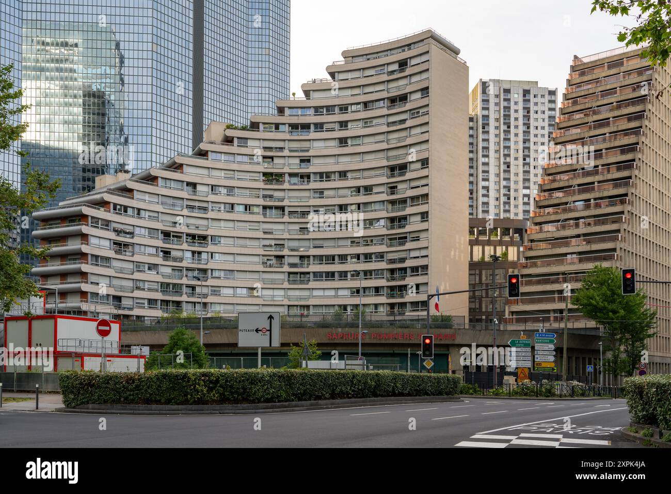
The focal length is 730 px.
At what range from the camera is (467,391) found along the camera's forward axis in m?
52.4

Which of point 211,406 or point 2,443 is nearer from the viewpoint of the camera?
point 2,443

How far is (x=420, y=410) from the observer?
2928 cm

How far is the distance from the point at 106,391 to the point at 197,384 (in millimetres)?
3531

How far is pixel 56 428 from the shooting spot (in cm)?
2008

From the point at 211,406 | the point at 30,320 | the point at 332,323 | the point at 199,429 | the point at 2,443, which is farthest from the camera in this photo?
the point at 332,323

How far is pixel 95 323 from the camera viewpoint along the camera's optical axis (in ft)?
174

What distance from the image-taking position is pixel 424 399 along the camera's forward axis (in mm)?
38438

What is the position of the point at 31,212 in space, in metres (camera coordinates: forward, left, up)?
(29.75, 12.37, 1.42)

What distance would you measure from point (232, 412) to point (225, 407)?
32 centimetres

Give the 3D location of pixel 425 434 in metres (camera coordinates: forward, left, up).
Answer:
(17.53, -2.16, -4.49)

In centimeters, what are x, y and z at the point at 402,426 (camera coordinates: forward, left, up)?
(2028, -186, -496)

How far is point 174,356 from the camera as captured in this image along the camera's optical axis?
58.8 m

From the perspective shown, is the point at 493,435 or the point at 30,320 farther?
the point at 30,320

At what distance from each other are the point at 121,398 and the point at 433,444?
1561 centimetres

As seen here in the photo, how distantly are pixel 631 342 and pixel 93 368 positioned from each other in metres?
58.1

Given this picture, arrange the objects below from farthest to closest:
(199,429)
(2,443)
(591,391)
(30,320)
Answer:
(591,391) → (30,320) → (199,429) → (2,443)

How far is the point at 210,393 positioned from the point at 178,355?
24.5 meters

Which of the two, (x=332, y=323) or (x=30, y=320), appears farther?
(x=332, y=323)
